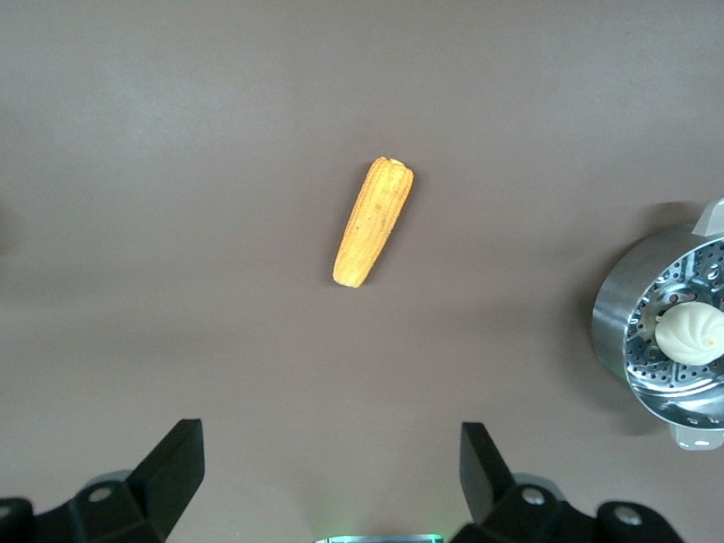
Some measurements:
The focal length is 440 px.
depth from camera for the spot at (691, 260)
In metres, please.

0.546 m

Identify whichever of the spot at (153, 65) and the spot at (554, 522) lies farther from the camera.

The spot at (153, 65)

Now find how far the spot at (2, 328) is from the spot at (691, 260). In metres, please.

0.900 m

